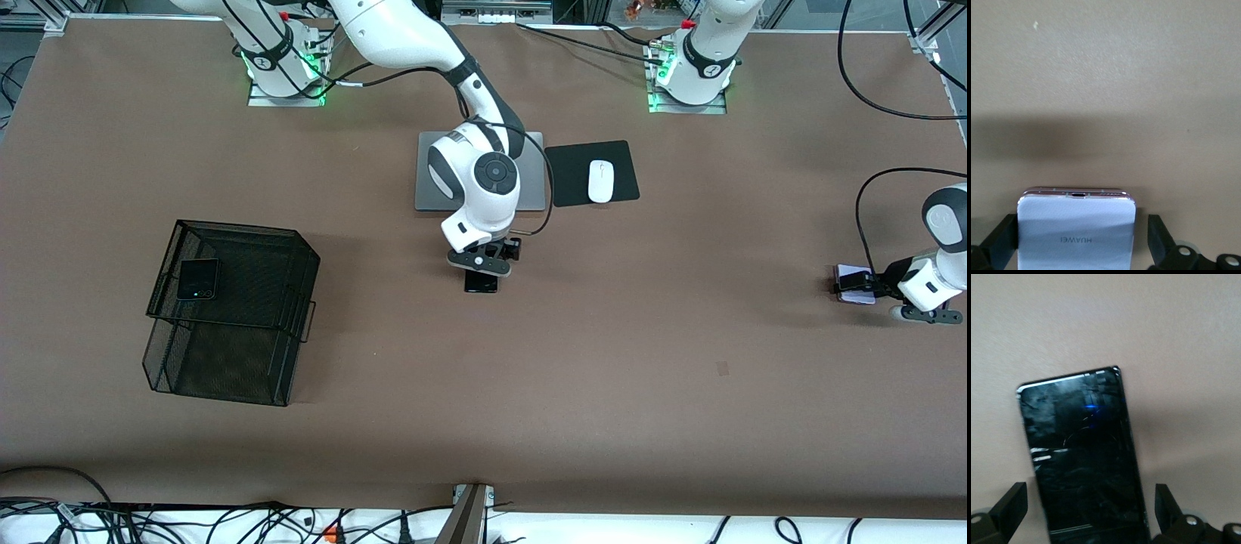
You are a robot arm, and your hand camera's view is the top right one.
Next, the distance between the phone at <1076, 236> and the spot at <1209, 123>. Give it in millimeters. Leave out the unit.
118
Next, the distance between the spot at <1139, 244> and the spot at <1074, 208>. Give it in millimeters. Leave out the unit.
65
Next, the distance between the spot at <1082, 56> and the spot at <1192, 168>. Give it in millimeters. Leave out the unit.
109
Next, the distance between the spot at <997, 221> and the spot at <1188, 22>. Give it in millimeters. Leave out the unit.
181
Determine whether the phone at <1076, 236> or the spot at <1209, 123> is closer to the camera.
phone at <1076, 236>
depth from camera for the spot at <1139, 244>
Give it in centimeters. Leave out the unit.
16.3
